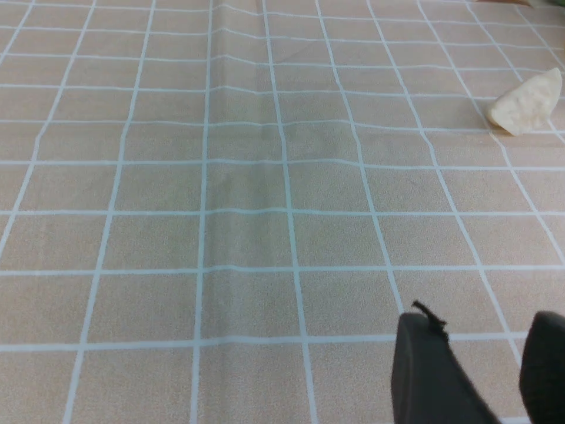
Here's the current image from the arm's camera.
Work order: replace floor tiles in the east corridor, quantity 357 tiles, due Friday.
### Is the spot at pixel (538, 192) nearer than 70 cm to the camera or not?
yes

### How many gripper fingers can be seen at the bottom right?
Two gripper fingers can be seen.

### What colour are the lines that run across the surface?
The lines are a pale bluish white.

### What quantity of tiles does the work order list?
357 tiles

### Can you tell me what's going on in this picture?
A dark gripper reaches in over a beige surface marked with a pale grid, with a small cream-coloured object lying near the right edge.

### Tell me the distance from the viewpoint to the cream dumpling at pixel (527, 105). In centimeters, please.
The cream dumpling at pixel (527, 105) sits 38 cm from the camera.

